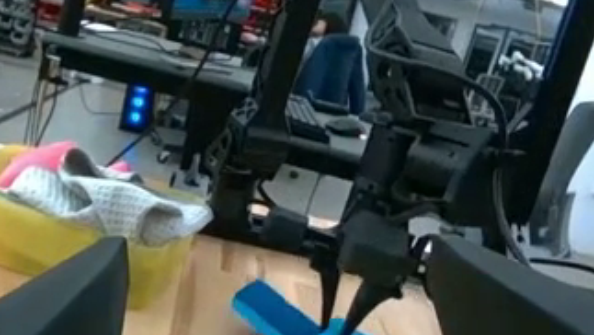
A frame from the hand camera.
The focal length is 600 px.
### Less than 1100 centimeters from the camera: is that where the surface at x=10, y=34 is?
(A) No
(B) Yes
B

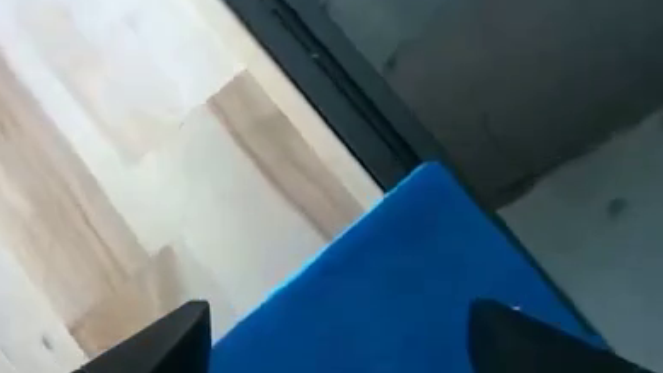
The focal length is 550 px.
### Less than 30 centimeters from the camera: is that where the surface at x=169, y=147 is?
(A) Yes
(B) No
A

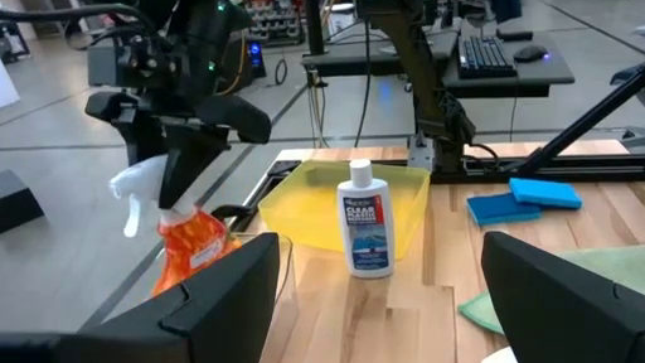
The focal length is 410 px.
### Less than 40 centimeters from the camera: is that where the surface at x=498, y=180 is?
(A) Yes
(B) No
B

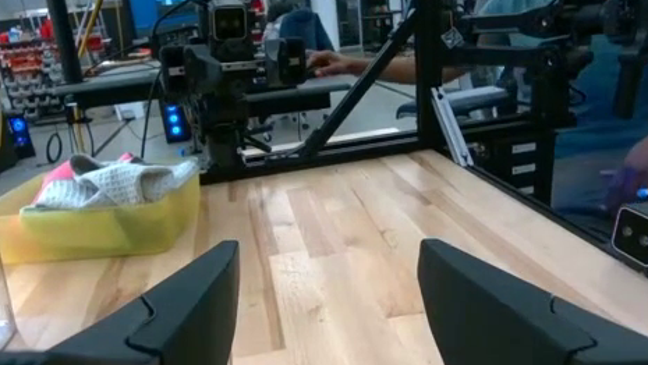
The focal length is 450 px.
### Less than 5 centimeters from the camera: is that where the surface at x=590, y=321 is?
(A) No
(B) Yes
A

